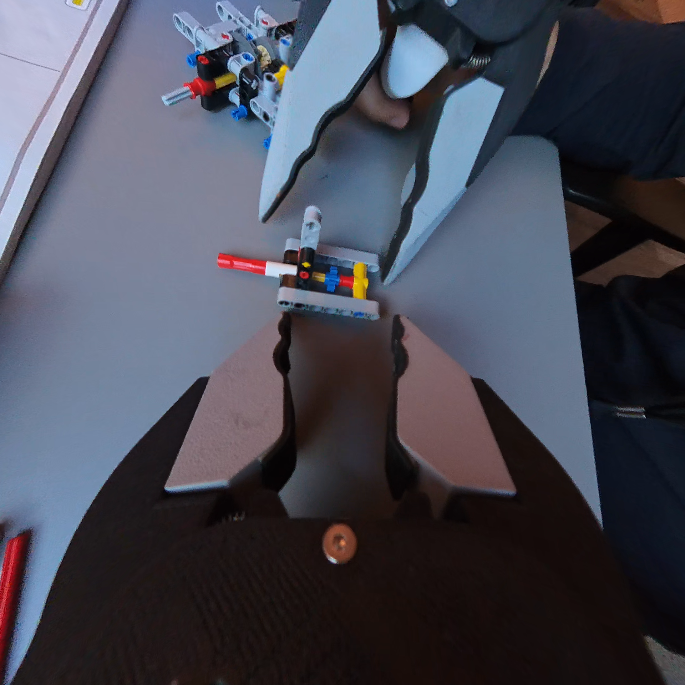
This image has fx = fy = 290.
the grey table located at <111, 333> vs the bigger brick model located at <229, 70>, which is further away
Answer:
The bigger brick model
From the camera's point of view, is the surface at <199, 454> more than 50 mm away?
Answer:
Yes
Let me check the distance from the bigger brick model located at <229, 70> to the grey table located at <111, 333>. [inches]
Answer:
Approximately 6.2 in
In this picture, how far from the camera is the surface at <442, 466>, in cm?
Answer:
Approximately 6.6 cm
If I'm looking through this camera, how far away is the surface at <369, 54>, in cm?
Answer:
Approximately 12.3 cm
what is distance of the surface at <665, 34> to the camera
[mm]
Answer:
Approximately 227 mm
